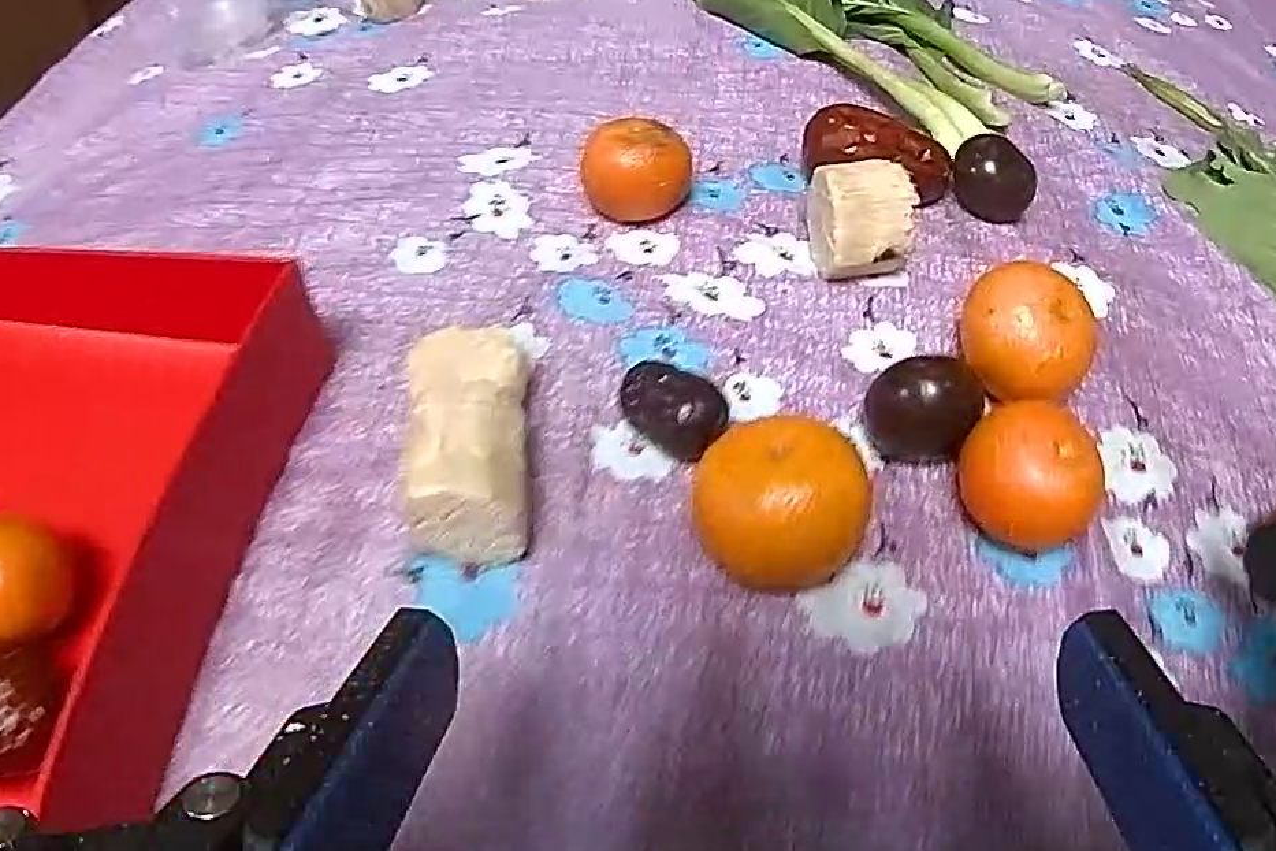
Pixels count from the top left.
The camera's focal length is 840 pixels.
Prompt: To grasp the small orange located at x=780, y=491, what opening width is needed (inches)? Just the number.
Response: 1.4

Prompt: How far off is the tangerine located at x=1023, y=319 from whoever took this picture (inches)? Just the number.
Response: 7.7

